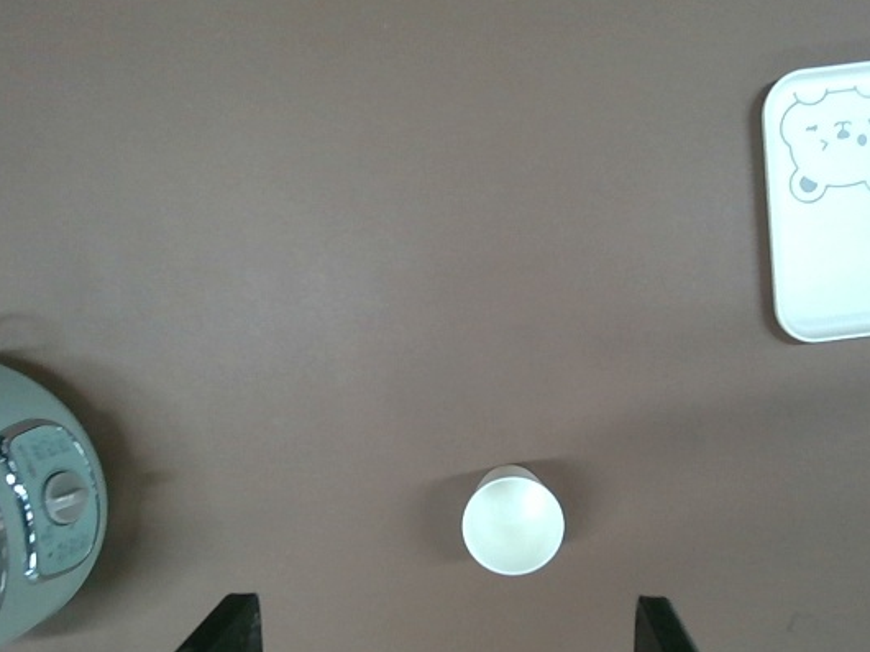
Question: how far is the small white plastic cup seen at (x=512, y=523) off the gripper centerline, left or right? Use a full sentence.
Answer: Lining my fingers up with the small white plastic cup seen at (x=512, y=523) takes a sideways move of 1.1in right.

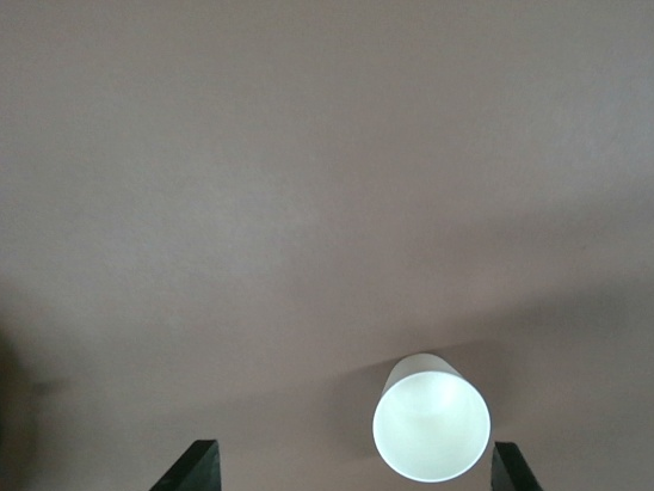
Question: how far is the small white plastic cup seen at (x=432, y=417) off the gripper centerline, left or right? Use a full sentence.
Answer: Lining my fingers up with the small white plastic cup seen at (x=432, y=417) takes a sideways move of 2.0in right.

